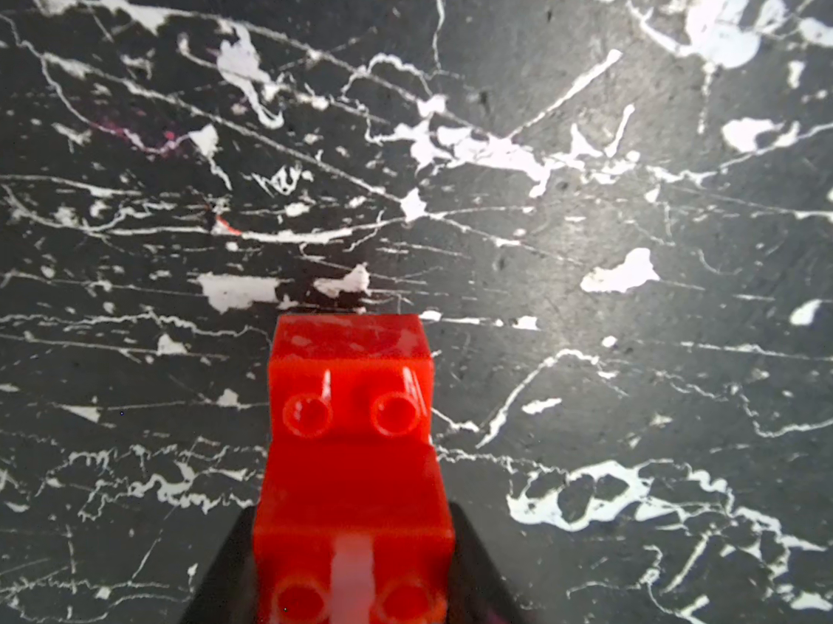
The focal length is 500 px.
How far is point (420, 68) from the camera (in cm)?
10.8
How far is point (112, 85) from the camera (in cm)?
10.8
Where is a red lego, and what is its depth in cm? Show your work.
Pixel: (351, 543)
Endpoints: (258, 506), (447, 506)
Apparent span = 447 - 258 = 189 px
Real span ~ 2.9 cm
Distance = focal length * real span / apparent span = 500 * 2.9 / 189 = 7.7 cm
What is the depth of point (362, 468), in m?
0.083
